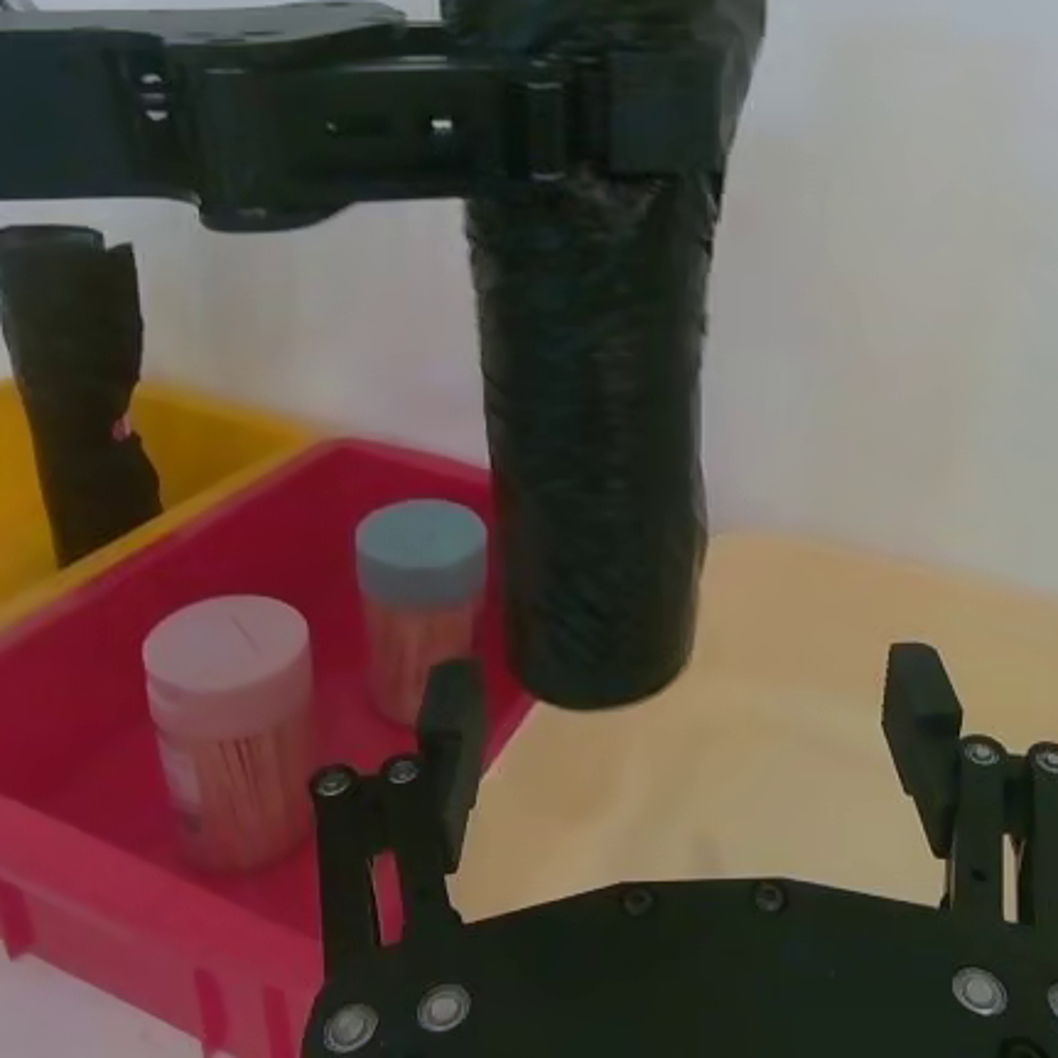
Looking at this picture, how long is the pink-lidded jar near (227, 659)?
About 91 millimetres.
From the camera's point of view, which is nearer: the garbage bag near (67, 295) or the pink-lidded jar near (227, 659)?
The pink-lidded jar, by the look of it.
